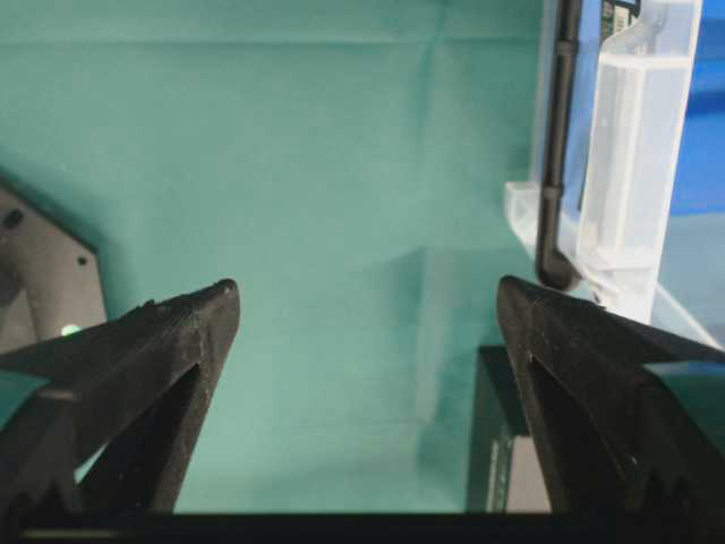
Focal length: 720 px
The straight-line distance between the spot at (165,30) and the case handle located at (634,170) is 23.8 cm.
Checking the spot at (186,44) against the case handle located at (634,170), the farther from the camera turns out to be the spot at (186,44).
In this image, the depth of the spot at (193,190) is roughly 39.1 cm.
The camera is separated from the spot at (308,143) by 38.7 cm.
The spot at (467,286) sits 43.3 cm from the camera.
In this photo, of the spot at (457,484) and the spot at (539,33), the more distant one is the spot at (457,484).
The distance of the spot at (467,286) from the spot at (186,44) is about 21.1 cm.
